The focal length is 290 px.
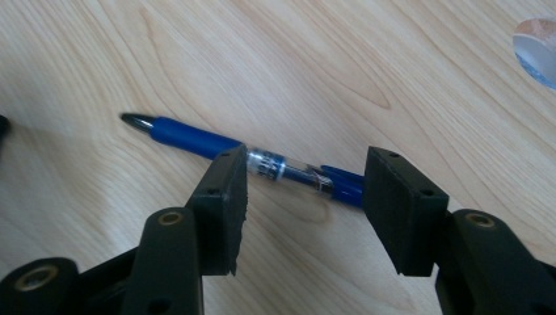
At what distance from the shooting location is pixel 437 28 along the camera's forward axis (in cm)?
16.1

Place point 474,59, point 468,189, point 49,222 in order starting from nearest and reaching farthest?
point 49,222
point 468,189
point 474,59

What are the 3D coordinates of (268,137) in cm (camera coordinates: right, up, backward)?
(-0.4, 1.0, -13.4)

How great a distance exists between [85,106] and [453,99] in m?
0.182

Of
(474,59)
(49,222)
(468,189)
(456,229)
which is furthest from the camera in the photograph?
(474,59)

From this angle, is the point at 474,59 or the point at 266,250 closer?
the point at 266,250

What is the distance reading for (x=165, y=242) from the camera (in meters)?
0.061

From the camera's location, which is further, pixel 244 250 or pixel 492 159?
pixel 492 159

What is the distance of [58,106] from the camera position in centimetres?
12.9

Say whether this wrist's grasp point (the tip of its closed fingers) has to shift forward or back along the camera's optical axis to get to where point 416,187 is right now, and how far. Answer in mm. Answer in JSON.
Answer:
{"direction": "back", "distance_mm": 38}

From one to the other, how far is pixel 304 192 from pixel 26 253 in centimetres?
11.5

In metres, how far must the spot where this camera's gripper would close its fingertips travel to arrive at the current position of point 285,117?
0.038

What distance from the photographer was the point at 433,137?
142 millimetres

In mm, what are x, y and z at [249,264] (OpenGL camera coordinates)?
(-11, -44, -119)

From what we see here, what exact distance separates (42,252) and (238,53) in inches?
4.78

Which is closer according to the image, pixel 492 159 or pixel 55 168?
pixel 55 168

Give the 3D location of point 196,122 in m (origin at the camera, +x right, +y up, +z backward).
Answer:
(-0.038, 0.017, -0.133)

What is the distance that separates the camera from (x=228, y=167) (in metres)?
0.084

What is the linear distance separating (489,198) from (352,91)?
84mm

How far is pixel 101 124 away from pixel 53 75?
35mm

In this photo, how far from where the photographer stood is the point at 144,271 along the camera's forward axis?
0.053 metres

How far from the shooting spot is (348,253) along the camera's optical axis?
0.123 meters

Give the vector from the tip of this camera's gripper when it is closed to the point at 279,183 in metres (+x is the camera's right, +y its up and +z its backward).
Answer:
(-0.008, -0.003, -0.017)

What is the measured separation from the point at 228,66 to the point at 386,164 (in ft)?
0.305

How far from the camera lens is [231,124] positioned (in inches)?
5.28

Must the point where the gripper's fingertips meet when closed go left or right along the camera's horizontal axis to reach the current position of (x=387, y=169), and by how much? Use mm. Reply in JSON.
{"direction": "right", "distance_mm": 24}

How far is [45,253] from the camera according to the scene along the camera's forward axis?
0.369 ft
